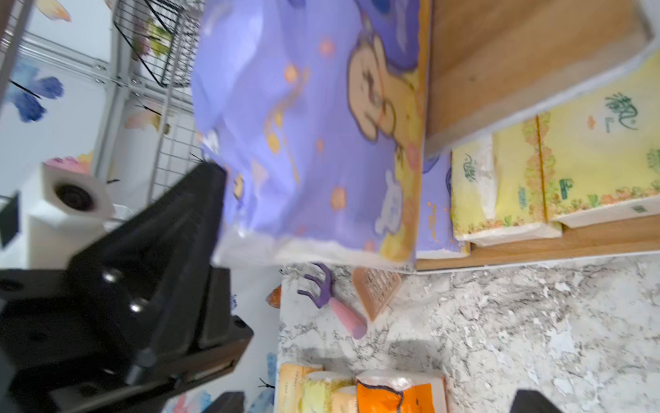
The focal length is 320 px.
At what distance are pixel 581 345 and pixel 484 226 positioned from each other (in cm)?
12.7

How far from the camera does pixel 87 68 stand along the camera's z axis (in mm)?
738

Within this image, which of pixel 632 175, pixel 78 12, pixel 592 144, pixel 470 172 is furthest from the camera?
pixel 78 12

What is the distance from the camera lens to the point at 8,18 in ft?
0.797

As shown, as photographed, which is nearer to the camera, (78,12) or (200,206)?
(200,206)

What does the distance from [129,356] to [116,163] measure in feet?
2.425

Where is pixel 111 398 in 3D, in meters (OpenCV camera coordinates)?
(-0.078, 0.065, 0.121)

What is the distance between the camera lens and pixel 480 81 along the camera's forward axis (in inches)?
3.68

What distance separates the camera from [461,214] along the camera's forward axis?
305 mm

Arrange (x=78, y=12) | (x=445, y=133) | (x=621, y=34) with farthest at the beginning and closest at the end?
(x=78, y=12) > (x=445, y=133) > (x=621, y=34)

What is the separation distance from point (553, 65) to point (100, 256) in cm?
17.4

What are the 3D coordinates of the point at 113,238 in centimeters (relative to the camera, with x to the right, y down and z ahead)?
(-9.1, 1.3, 14.7)

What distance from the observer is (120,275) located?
5.58 inches

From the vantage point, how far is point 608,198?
0.661 ft

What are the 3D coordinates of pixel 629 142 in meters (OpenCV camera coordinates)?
(0.207, -0.042, 0.197)

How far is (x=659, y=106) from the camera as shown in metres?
0.188

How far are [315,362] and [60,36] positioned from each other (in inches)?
29.69

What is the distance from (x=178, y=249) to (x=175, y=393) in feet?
0.206

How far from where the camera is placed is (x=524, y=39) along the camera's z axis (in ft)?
0.272

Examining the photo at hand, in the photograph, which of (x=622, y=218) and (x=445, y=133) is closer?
(x=445, y=133)

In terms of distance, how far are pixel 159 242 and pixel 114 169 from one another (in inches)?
27.85

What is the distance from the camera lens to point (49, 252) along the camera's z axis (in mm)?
172

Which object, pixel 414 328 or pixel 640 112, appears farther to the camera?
pixel 414 328
